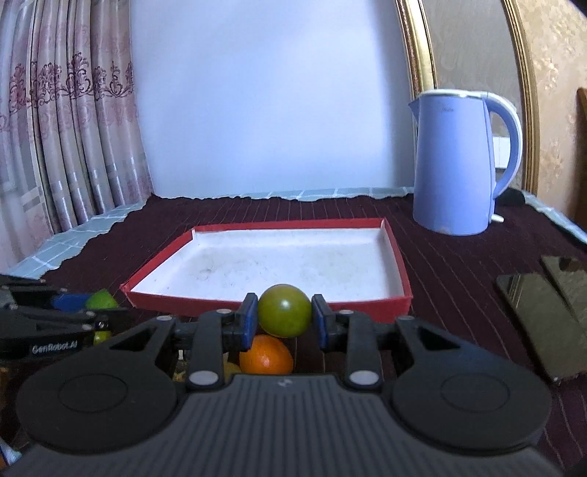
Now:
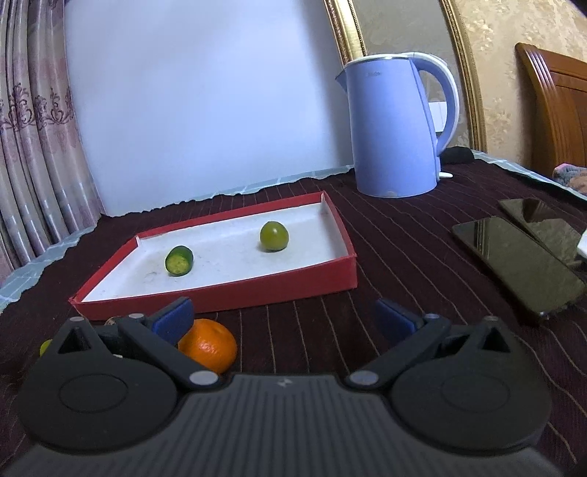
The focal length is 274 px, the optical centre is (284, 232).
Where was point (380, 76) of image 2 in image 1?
[453, 113]
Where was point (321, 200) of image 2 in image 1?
[380, 227]
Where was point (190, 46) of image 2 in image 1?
[260, 40]
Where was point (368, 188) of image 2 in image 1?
[423, 218]
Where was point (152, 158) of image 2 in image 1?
[209, 145]
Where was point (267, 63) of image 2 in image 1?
[336, 70]
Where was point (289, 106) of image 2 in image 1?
[353, 116]
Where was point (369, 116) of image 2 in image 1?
[436, 149]
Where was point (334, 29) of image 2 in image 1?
[407, 48]
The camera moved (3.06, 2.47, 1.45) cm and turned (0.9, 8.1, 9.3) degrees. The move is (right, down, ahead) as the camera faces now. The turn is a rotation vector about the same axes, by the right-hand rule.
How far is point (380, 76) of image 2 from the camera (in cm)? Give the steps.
In image 1: (453, 113)
Lens distortion: too large to triangulate
Estimated depth ≈ 35.3 cm
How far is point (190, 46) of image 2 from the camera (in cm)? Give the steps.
In image 1: (260, 40)
Lens distortion: too large to triangulate
Estimated depth ≈ 79.5 cm
